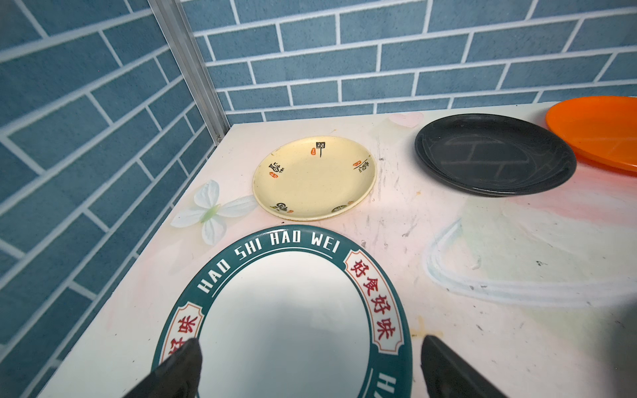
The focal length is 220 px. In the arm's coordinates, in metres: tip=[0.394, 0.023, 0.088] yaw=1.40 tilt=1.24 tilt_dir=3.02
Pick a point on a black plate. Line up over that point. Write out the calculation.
Black plate: pixel (494, 155)
Going straight down, the gripper lands at: (321, 384)
Offset right in the image ≈ 0.215 m
Offset up in the image ≈ 0.202 m
Image right, in the arm's axes = (cos(yaw), sin(yaw)) = (cos(1.40), sin(1.40)) = (0.170, 0.985)
Image up, in the arm's axes = (-sin(yaw), cos(yaw)) = (-0.985, 0.170)
Move = offset right * image right + offset up * image up = 0.215 * (0.170, 0.985) + 0.202 * (-0.985, 0.170) = (-0.162, 0.246) m
Goal = tip + move = (0.394, 0.023) + (-0.162, 0.246) = (0.232, 0.269) m
Length of the move = sqrt((-0.162)^2 + 0.246^2) = 0.295 m
Lined up to begin with (within 0.02 m)? 0.295 >= 0.02, so no
